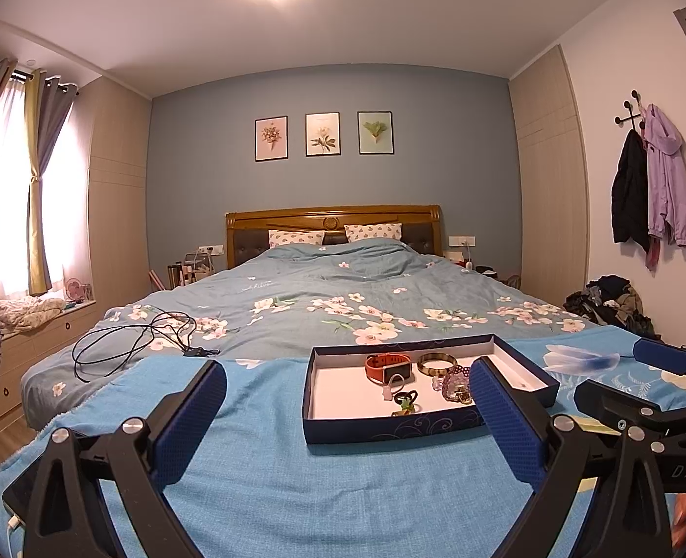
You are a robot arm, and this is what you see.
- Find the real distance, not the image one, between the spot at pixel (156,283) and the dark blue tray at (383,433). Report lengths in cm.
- The distance is about 291.8 centimeters.
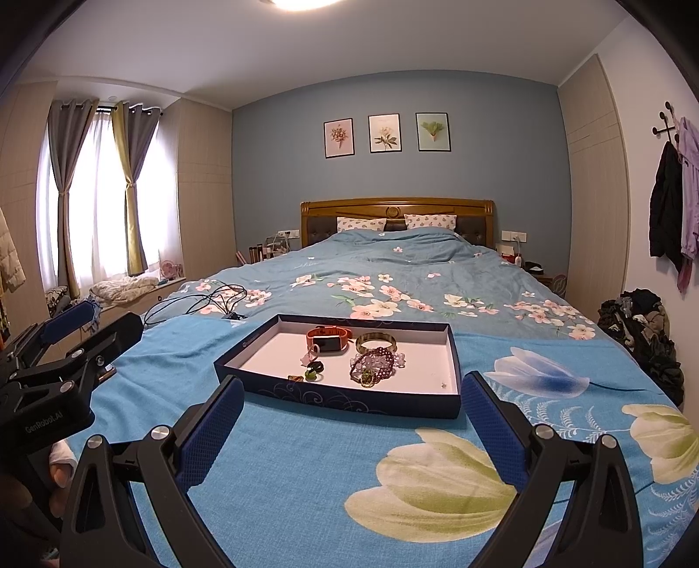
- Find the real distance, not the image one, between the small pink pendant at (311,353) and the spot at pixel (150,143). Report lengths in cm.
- The distance is about 294.9 centimeters.
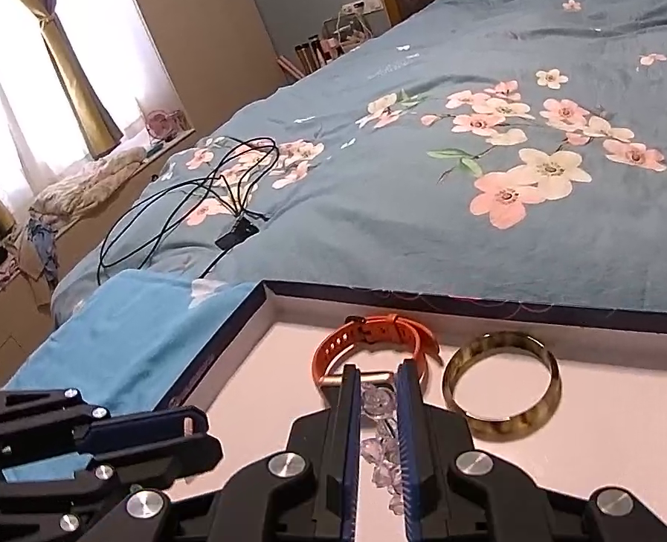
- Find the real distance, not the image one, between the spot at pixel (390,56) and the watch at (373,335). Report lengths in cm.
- The distance is about 117.9 centimeters.
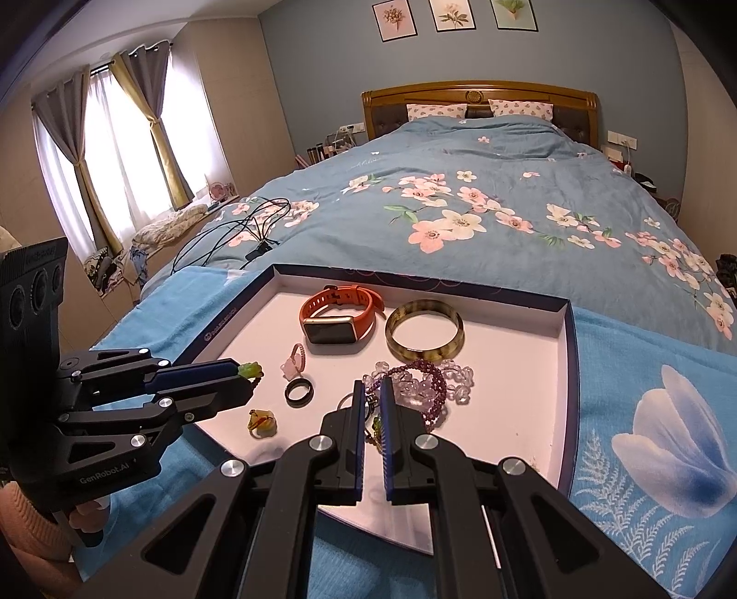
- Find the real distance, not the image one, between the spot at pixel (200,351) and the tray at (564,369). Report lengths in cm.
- The distance is about 30.0 centimeters.
